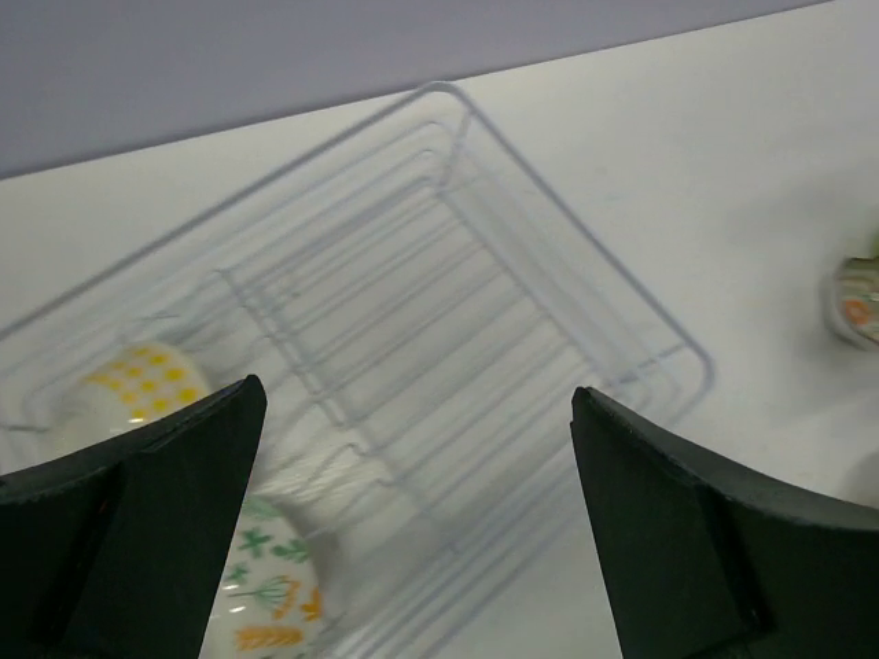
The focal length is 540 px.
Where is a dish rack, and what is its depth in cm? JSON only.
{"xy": [419, 302], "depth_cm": 47.7}
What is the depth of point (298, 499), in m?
0.415
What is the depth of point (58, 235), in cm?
45.4
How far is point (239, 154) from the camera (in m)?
0.499
